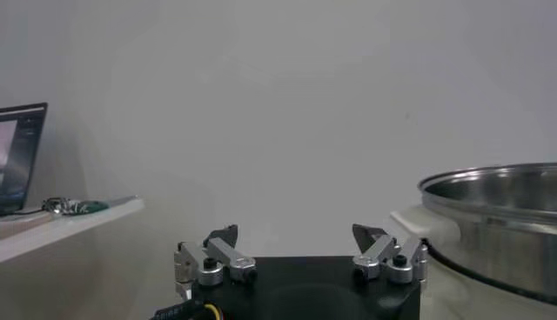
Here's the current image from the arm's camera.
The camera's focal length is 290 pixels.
The estimated depth of the point at x=201, y=110 from the camera is 67.6 cm.
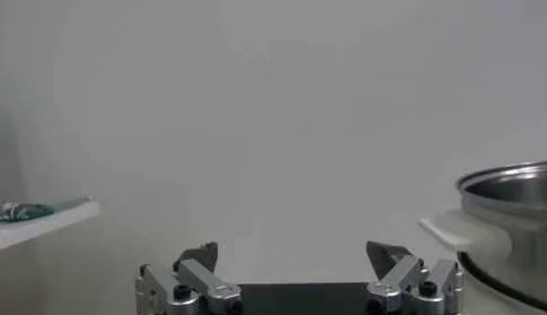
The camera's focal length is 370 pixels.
The estimated depth of the point at x=382, y=70 from the camera is 62.2 cm.
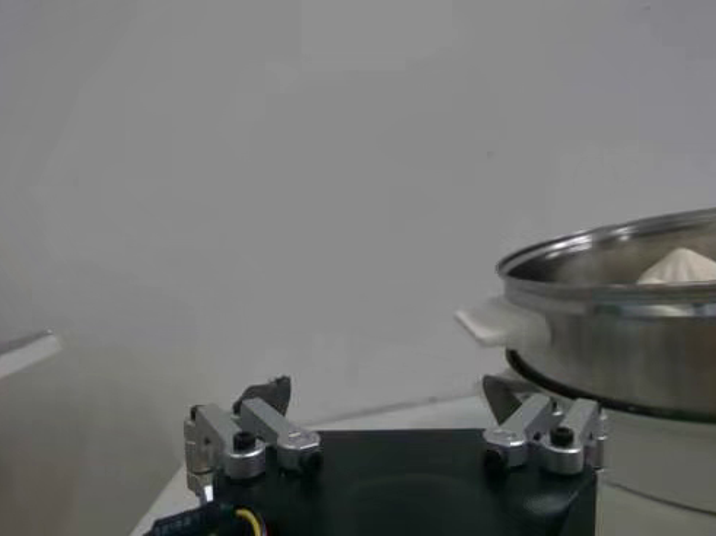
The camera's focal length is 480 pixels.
The estimated depth of the point at x=145, y=111 from the camera is 64.9 cm.
